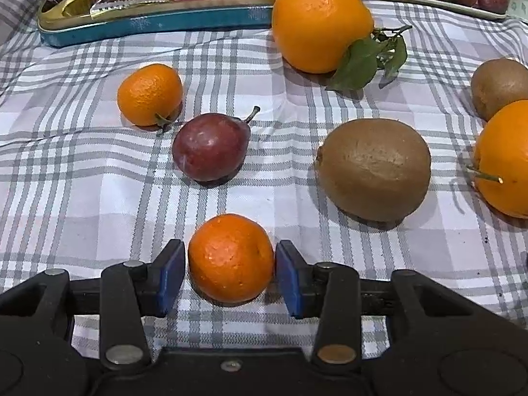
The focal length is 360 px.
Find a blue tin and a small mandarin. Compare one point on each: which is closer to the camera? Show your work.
Blue tin: at (152, 18), depth ≈ 27.4 cm
Small mandarin: at (230, 258), depth ≈ 14.1 cm
Compare the depths: 14.1 < 27.4
Closer: small mandarin
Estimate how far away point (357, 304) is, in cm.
7.9
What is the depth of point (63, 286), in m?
0.084
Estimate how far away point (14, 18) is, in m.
0.291
